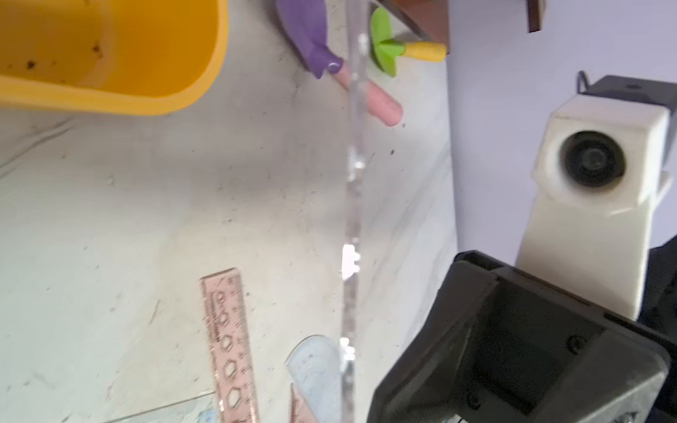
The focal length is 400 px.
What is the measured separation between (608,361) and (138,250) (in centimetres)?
21.3

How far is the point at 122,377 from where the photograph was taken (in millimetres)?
201

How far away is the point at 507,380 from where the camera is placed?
174 millimetres

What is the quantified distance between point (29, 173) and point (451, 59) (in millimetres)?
697

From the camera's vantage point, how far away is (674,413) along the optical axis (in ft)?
0.457

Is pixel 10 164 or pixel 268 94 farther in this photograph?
pixel 268 94

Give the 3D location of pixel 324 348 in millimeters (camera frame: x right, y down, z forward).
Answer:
(-12, 114, 353)

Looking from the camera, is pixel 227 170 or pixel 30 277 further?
pixel 227 170

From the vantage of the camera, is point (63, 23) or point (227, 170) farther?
point (227, 170)

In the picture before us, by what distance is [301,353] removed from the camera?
1.059 ft

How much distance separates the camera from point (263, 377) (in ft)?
0.934

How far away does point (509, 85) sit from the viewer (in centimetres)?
69.6

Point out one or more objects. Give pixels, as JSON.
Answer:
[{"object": "clear stencil ruler", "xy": [351, 255]}]

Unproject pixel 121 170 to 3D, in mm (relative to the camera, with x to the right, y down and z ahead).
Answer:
(-109, -19, 209)

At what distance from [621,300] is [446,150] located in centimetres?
57.1

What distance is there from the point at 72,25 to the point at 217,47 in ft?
0.235

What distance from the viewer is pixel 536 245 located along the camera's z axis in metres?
0.177

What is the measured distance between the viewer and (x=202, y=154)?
0.832 ft
